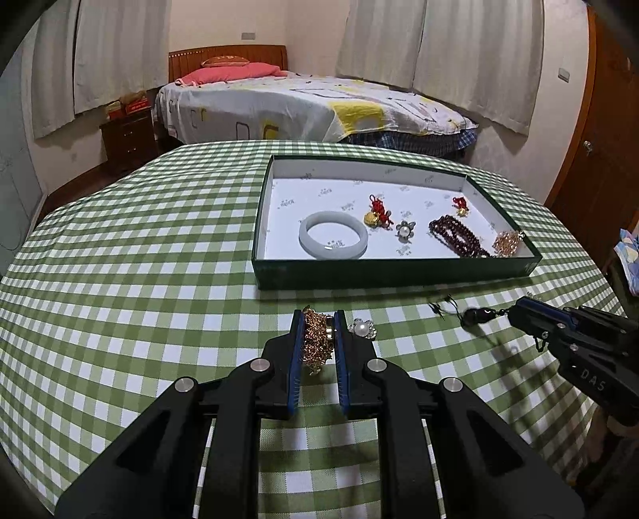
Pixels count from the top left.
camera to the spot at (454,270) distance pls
20.2 cm
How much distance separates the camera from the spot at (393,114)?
68.2 cm
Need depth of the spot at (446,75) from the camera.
120.1 cm
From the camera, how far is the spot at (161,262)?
20.7 cm
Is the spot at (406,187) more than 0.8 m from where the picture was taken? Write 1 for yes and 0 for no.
0
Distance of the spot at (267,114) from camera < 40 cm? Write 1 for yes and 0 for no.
0
